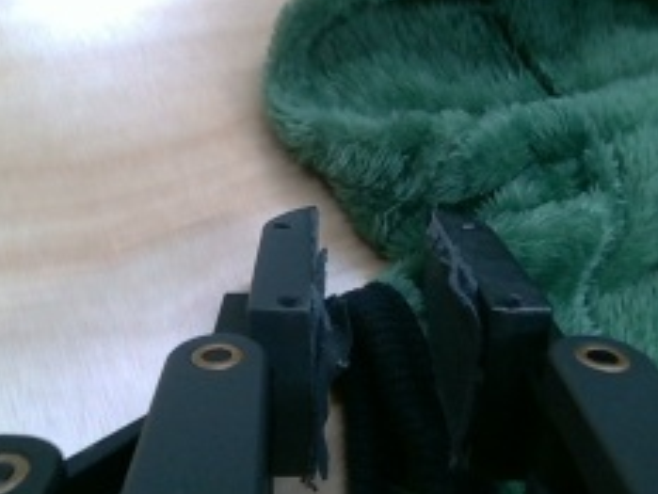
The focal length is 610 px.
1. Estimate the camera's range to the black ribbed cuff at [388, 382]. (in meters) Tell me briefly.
Estimated at 0.089 m.
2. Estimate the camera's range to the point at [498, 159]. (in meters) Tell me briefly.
Estimated at 0.103 m.
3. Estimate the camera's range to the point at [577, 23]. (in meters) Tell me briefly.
Estimated at 0.149 m.
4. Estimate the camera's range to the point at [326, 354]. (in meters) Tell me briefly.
Estimated at 0.088 m.
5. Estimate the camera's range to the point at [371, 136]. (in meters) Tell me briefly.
Estimated at 0.105 m.
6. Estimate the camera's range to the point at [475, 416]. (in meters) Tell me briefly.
Estimated at 0.077 m.
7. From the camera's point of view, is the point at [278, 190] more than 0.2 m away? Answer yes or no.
no
